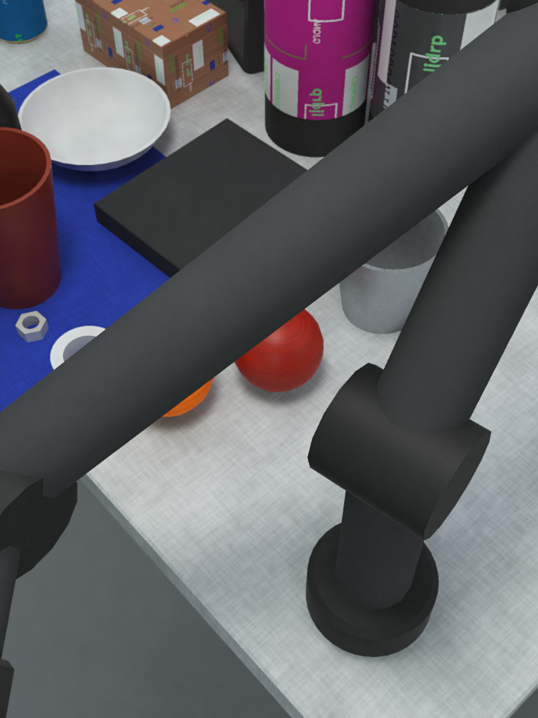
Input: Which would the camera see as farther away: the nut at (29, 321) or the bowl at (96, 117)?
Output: bowl
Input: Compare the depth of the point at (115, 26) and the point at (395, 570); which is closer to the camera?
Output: point at (395, 570)
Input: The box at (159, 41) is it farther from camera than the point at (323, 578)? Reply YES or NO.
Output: YES
